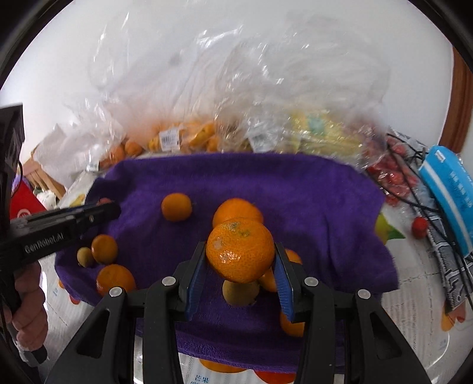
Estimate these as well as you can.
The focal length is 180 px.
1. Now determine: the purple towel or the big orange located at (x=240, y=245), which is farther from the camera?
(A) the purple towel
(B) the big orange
A
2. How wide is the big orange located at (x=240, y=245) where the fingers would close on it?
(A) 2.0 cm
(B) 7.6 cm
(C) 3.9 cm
C
